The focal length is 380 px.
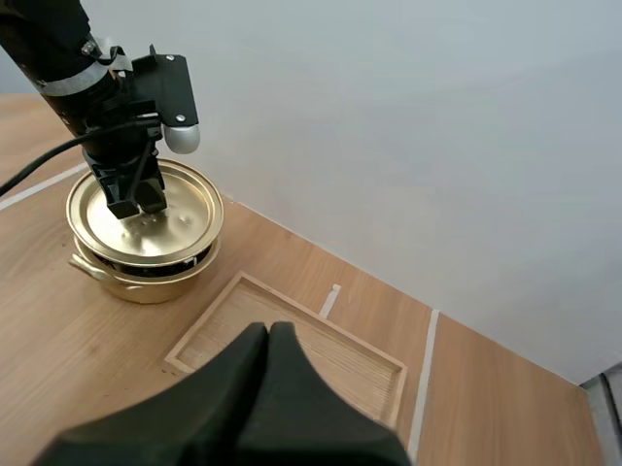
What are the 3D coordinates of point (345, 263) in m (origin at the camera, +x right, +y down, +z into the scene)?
(0.054, 0.045, 0.635)

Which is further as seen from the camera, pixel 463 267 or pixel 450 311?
pixel 450 311

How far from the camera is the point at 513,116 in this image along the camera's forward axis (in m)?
0.423

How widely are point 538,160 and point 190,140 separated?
1.275ft

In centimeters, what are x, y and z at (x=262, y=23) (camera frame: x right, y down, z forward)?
(-6.3, -26.8, 46.9)

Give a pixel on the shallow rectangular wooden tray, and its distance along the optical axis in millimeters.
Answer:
(356,363), 494 millimeters

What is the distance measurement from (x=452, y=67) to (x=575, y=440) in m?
0.535

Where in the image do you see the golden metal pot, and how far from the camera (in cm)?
(137, 282), 40.0 cm

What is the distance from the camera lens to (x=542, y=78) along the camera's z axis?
1.286 ft

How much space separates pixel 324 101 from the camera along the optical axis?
496 mm

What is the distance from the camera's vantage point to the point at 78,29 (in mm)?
252

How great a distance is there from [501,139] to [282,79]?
287 mm

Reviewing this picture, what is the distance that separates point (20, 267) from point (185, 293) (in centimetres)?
19.2

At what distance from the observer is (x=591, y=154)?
1.364ft

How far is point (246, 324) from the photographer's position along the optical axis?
19.03 inches

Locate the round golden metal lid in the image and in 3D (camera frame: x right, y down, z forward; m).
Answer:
(184,209), at (-0.161, -0.034, 0.468)

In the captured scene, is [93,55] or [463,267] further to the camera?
[463,267]

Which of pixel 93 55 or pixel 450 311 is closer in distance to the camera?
pixel 93 55

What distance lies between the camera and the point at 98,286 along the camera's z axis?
1.513 feet

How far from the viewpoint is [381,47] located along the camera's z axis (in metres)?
0.433
